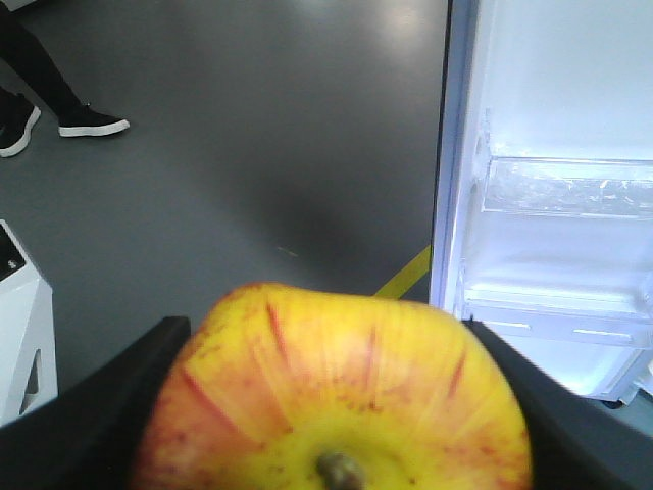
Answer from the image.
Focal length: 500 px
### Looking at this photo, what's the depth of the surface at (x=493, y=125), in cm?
55.4 cm.

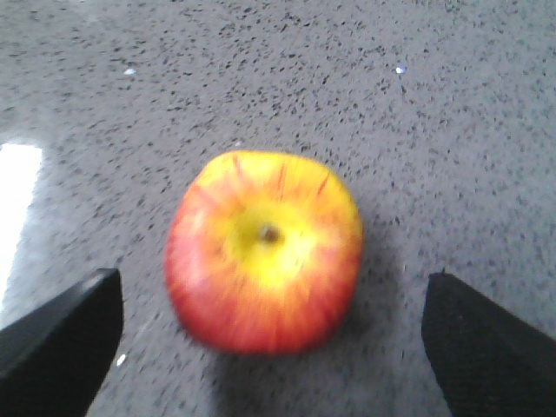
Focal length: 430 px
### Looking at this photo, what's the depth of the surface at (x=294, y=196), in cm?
13.9 cm.

